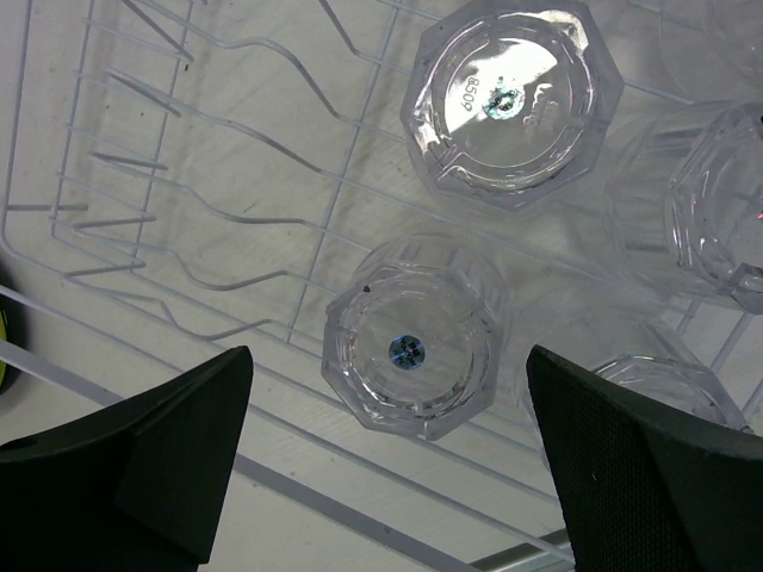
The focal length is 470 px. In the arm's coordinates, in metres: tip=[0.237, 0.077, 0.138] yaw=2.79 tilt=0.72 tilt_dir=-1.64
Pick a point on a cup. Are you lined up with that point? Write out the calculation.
Cup: pixel (408, 353)
Spot straight below the gripper: (399, 335)
Error right in the image ≈ 0.003 m
Error up in the image ≈ -0.006 m
Image right, in the arm's axes = (cos(yaw), sin(yaw)) = (cos(2.79), sin(2.79)) = (-0.939, 0.344)
Image up, in the arm's axes = (-sin(yaw), cos(yaw)) = (-0.344, -0.939)
Move = error right * image right + error up * image up = 0.003 * (-0.939, 0.344) + (-0.006) * (-0.344, -0.939) = (-0.001, 0.007) m
Target = tip + move = (0.237, 0.077) + (-0.001, 0.007) = (0.236, 0.084) m
Distance to move = sqrt((-0.001)^2 + 0.007^2) = 0.007 m
Lined up (within 0.02 m)? 0.007 < 0.02, so yes
